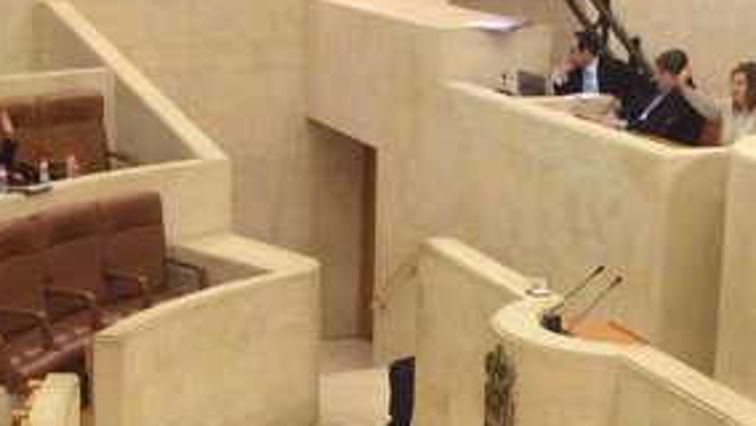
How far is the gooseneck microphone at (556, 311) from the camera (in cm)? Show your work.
Edges: (601, 263), (555, 333)
Real size across the view ≈ 38.8 cm
Apparent size = sqrt((601 - 555)^2 + (333 - 263)^2) = 84 px
Focal length ≈ 1610 px
Depth = focal length * real size / apparent size = 1610 * 38.8 / 84 = 743.7 cm
